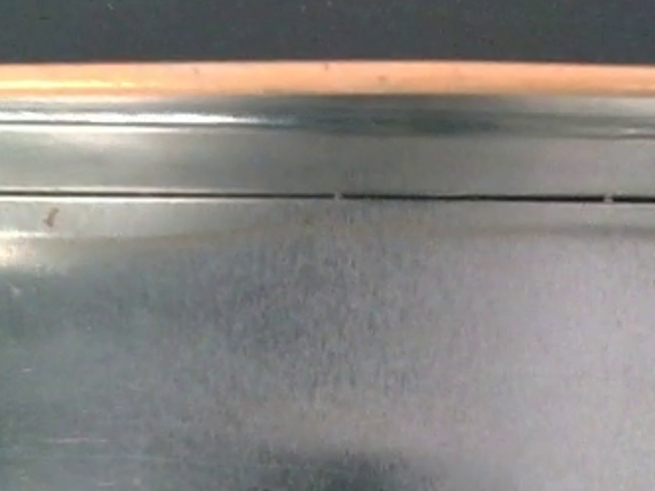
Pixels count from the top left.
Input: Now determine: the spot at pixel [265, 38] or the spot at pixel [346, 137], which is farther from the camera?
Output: the spot at pixel [265, 38]
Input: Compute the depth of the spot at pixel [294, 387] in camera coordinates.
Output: 11.0 centimeters
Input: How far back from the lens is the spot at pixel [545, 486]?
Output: 10.8 centimeters
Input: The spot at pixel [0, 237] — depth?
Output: 11.2 centimeters
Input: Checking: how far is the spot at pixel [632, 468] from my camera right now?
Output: 10.8 centimeters
